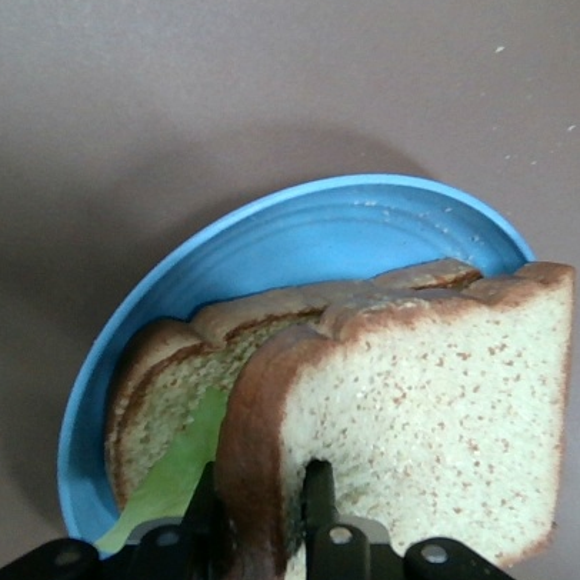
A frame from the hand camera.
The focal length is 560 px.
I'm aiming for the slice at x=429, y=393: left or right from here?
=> right
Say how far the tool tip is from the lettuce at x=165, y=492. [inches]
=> 1.2 inches
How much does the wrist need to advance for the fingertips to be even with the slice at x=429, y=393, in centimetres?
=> 0.5 centimetres
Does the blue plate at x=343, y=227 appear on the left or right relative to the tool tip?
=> right
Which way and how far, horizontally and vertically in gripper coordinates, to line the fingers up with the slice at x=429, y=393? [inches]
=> 1.9 inches right, then 1.1 inches up
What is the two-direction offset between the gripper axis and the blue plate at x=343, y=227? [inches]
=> 1.0 inches right, then 3.1 inches up
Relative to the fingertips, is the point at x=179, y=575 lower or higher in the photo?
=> lower
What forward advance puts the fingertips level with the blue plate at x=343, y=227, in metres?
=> 0.042 metres
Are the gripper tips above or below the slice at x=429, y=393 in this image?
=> below
